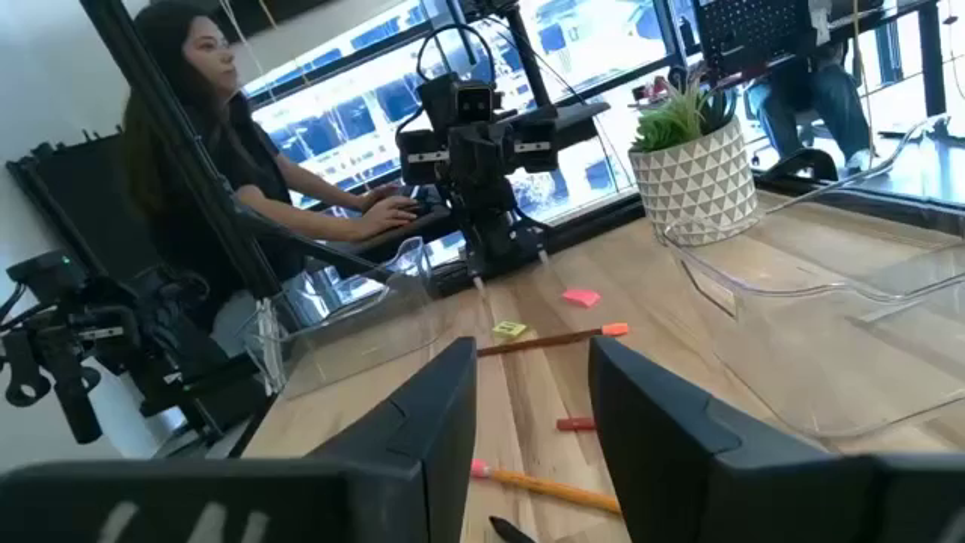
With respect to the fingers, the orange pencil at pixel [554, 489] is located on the right.
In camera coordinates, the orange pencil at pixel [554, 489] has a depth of 330 mm.
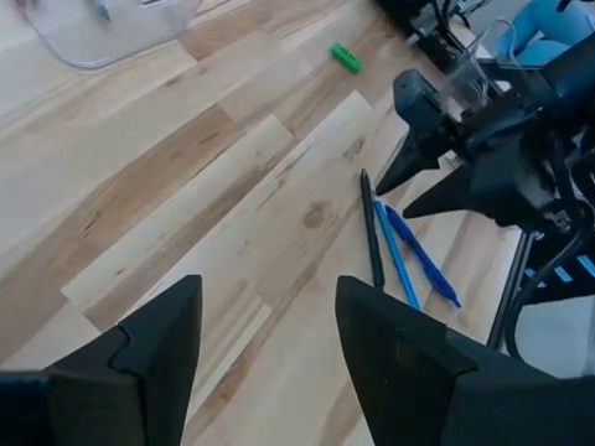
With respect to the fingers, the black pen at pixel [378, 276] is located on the right.
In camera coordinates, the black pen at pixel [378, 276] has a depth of 415 mm.
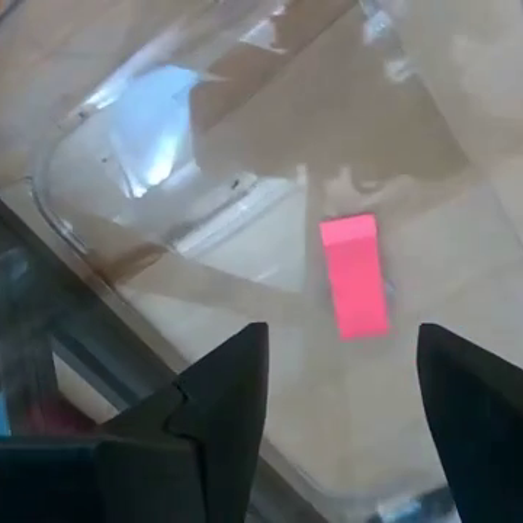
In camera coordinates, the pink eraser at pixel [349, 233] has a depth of 192 mm.
